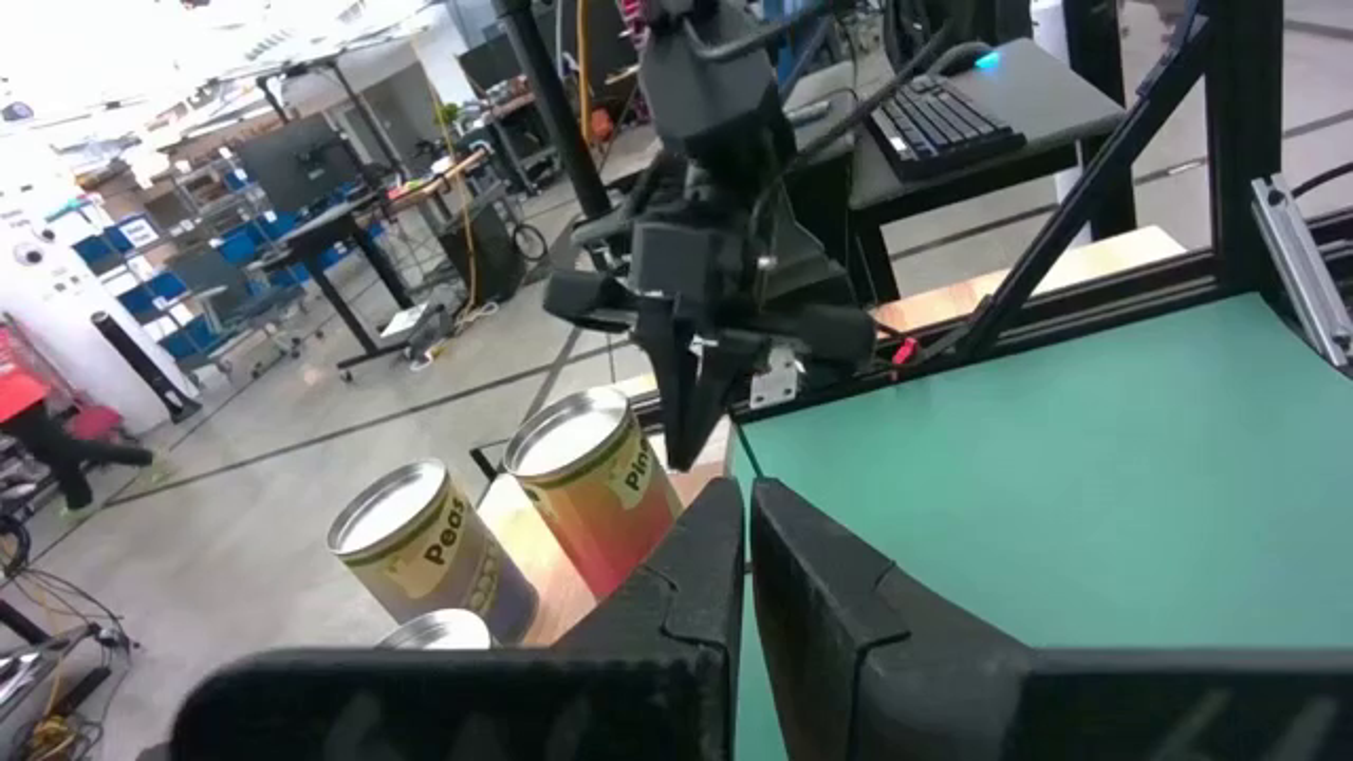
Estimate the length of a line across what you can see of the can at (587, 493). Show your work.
True span ~ 6.7 cm
Endpoints: (546, 522), (652, 448)
Span in the image = sqrt((652 - 546)**2 + (522 - 448)**2) = 129 px
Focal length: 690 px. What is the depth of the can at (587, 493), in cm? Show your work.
Depth = focal length * true span / span in the image = 690 * 6.7 / 129 = 35.8 cm
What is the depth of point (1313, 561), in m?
0.382
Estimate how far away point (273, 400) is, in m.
4.748
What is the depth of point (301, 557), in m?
2.747
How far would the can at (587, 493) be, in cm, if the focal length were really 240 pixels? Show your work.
Depth = focal length * true span / span in the image = 240 * 6.7 / 129 = 12.5 cm
